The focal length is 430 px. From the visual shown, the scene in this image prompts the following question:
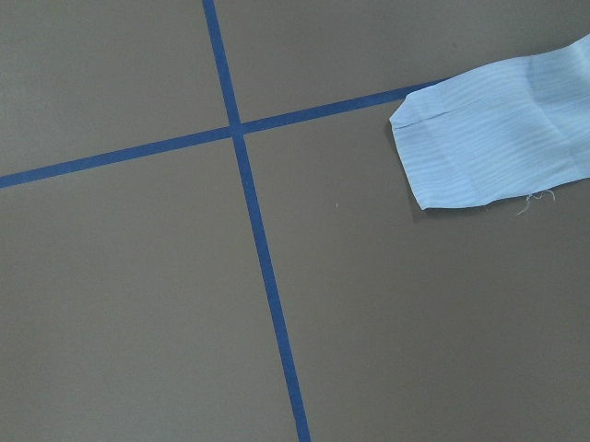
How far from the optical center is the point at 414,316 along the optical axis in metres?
0.366

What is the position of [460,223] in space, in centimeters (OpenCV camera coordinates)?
(14.2, 0.0, 37.0)

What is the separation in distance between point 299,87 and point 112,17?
0.174 m

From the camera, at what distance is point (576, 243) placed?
37.0 centimetres

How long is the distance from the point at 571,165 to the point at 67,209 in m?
0.434

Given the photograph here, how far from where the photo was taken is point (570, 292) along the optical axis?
36.7cm

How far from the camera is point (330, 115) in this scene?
374mm

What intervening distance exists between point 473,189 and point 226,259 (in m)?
0.220

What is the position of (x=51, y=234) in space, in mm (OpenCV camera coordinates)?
(-209, 9, 366)

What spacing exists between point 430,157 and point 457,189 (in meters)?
0.036

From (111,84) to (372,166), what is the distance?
23.8cm

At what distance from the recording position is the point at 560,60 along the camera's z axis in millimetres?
367

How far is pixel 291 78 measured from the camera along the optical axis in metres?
0.375

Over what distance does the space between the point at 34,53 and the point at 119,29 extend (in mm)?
77

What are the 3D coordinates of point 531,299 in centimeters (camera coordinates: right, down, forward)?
(20.2, 6.5, 36.7)

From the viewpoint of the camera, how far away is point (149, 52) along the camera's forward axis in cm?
37.4

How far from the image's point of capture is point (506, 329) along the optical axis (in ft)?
1.199

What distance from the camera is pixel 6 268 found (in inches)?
14.35
